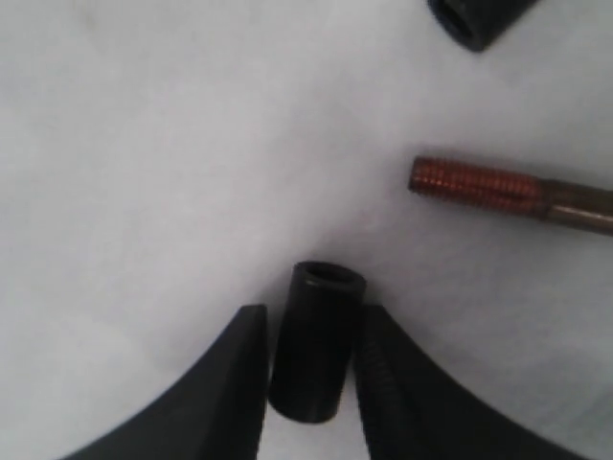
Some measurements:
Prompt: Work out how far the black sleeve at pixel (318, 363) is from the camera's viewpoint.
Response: 10.7 centimeters

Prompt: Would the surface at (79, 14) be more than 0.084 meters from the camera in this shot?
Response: yes

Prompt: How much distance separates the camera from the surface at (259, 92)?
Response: 11.4 centimeters

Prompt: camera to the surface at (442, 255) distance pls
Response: 11.7 centimeters

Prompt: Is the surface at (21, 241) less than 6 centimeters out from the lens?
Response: no

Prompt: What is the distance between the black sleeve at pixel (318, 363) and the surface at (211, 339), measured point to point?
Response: 3.4 centimeters

